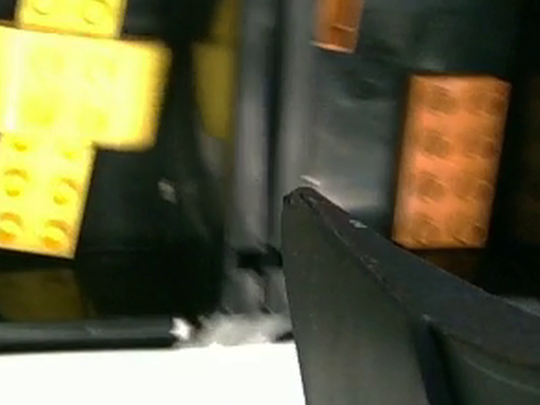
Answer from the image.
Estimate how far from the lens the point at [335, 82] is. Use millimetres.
265 mm.
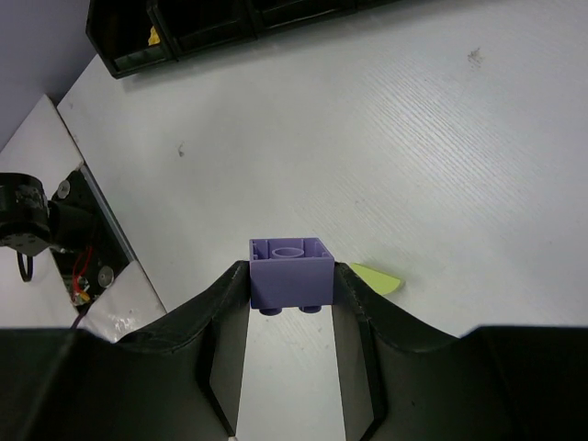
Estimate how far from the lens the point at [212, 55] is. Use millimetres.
485 mm.
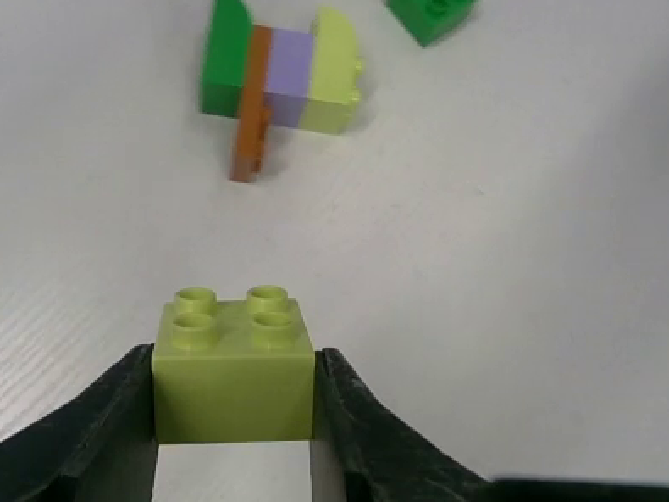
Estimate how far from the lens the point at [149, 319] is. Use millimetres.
284 mm.
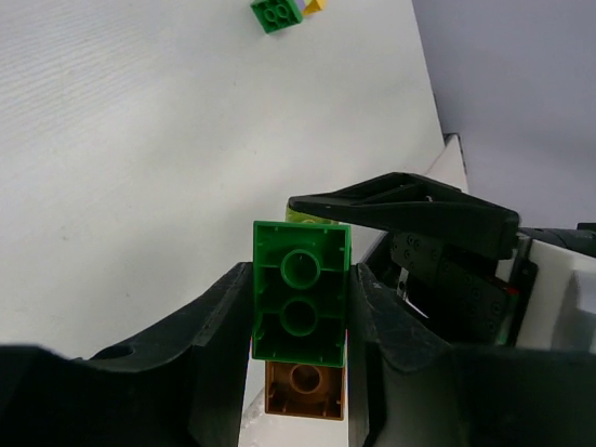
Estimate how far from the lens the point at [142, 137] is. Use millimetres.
341 mm.
